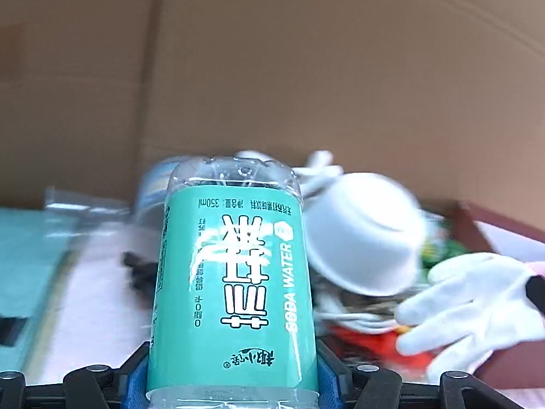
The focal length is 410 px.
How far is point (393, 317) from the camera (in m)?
0.30
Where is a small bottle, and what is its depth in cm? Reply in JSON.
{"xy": [234, 354], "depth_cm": 11.3}
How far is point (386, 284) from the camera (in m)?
0.30
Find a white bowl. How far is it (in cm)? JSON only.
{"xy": [364, 226], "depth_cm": 29.1}
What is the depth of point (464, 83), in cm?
33.0
